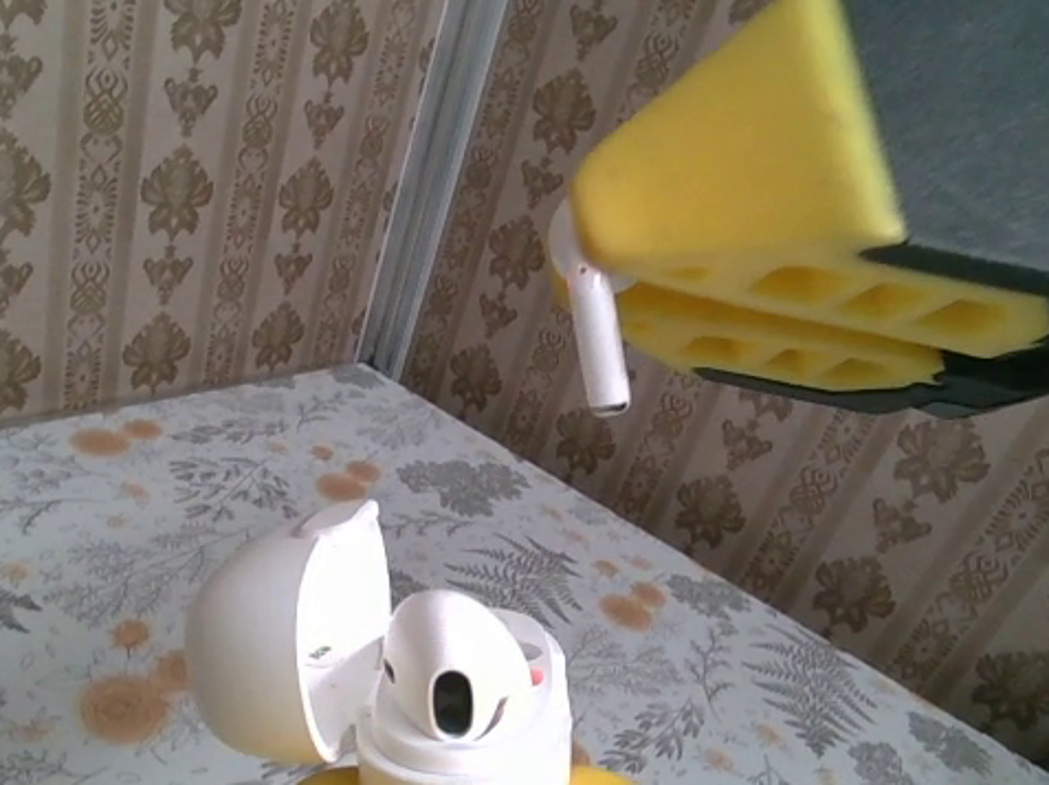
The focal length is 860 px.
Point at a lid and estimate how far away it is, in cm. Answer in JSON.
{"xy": [289, 618], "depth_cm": 7.5}
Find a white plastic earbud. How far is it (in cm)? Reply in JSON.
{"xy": [592, 286], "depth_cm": 11.6}
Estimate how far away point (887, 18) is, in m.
0.099
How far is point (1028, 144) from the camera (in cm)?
9.9
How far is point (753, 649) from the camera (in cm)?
65.0
